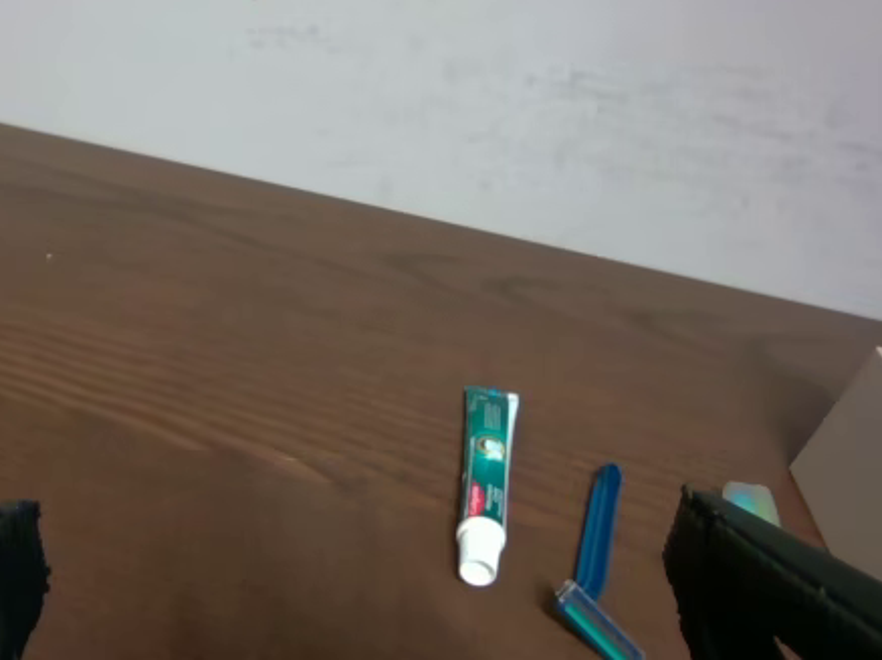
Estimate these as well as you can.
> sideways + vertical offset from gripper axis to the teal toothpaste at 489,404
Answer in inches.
You'd move 3.2 in right and 5.7 in down.
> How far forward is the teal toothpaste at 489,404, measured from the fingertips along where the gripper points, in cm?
The teal toothpaste at 489,404: 23.7 cm.
